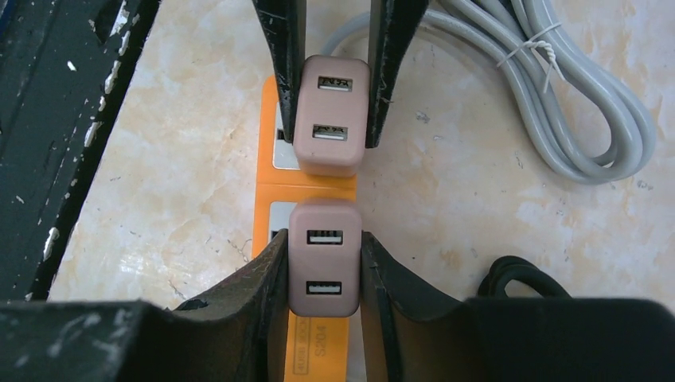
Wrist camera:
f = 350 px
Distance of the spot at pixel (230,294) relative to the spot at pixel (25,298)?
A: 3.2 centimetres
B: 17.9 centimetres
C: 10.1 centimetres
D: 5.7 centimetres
B
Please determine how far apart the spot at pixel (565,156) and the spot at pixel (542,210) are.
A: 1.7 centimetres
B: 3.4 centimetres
B
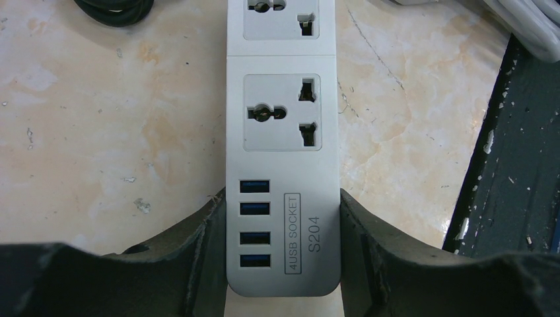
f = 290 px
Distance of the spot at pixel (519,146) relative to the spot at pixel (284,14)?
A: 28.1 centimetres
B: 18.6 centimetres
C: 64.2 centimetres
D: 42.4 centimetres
B
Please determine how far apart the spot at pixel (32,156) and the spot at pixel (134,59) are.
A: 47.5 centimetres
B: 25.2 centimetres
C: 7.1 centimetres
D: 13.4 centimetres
C
